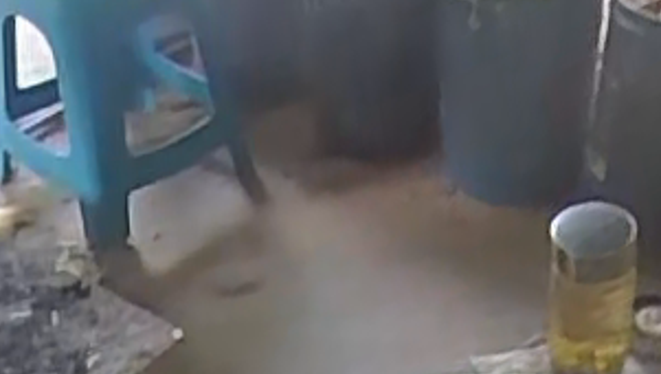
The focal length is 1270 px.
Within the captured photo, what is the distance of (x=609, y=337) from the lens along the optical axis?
1.25 meters

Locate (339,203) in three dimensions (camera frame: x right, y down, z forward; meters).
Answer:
(0.017, 0.031, 2.404)

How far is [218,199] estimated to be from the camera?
7.995 ft

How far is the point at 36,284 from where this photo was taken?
6.567 feet

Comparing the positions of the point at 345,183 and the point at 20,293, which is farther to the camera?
the point at 345,183

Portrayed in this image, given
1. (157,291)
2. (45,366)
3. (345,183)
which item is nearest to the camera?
(45,366)

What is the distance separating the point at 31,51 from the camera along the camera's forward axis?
100.86 inches

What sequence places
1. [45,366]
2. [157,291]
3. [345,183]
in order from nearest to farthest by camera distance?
[45,366]
[157,291]
[345,183]

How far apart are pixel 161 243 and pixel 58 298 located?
0.36 metres

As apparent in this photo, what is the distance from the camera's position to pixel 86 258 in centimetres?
223.2

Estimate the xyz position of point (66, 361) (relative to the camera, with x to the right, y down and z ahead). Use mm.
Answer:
(-380, 252, 1873)

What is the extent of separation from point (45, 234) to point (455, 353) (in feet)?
2.59

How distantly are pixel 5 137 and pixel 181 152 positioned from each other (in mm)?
333

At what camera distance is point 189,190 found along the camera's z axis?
7.922ft

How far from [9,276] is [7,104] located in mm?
553

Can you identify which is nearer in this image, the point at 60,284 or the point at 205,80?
the point at 60,284

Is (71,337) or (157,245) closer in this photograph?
(71,337)

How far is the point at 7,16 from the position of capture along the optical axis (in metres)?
2.22

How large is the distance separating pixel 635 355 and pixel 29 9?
1.34 m

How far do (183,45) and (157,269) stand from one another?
1.703ft

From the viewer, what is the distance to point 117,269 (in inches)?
88.54

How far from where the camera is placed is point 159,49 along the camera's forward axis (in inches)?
100.17

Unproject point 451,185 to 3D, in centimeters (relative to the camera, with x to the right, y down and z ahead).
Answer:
(22.9, -0.2, 241.1)
